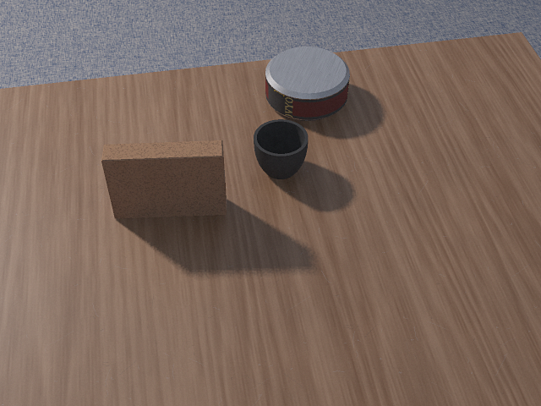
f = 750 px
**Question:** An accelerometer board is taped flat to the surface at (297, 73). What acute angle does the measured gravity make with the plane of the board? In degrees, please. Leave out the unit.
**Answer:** 90

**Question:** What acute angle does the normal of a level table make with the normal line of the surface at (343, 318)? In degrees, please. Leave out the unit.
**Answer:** 0

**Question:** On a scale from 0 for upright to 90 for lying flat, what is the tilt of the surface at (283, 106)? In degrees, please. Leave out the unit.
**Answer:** 0

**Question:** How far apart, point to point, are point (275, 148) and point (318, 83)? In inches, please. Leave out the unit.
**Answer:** 3

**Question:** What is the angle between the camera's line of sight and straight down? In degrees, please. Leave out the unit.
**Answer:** 43

